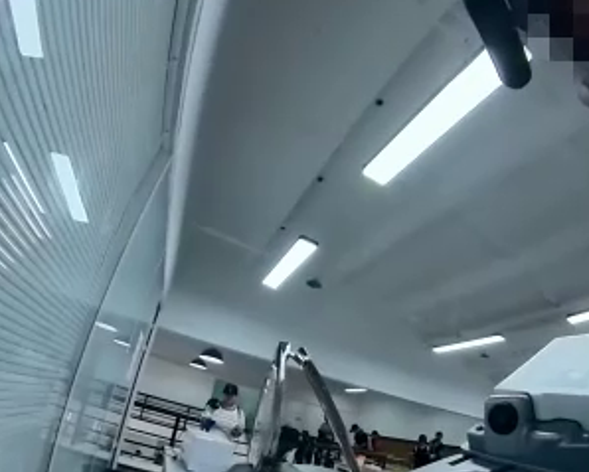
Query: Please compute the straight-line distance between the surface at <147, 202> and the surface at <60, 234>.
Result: about 0.75 metres
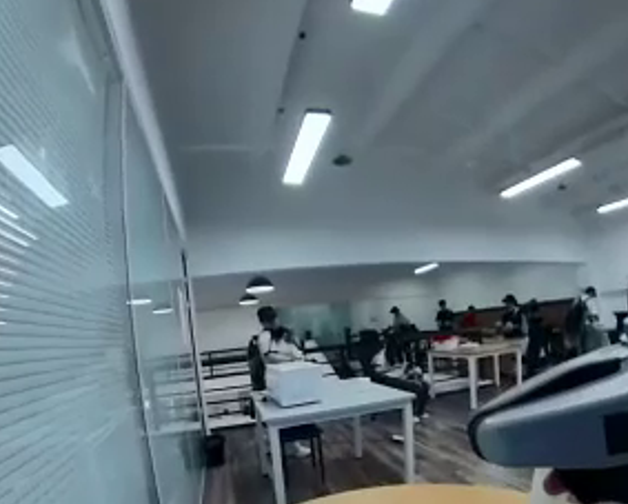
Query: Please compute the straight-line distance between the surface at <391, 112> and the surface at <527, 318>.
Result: about 3.93 metres
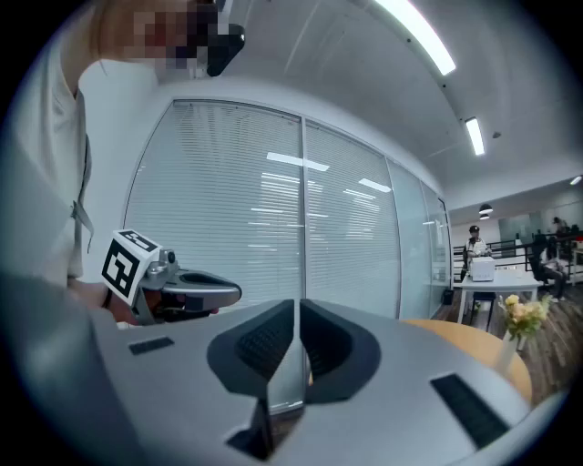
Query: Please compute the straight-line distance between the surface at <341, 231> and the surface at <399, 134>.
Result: about 2.51 metres
